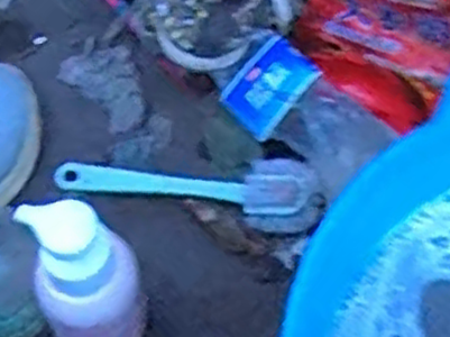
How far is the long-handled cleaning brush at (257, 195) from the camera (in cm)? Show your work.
Edges: (56, 186), (320, 187)
Real size across the view: about 21.0 cm
Size in pixels = sqrt((320 - 56)^2 + (187 - 186)^2) = 264 px
Focal length: about 820 px
Distance from the camera = focal length * real size / size in pixels = 820 * 21.0 / 264 = 65.2 cm
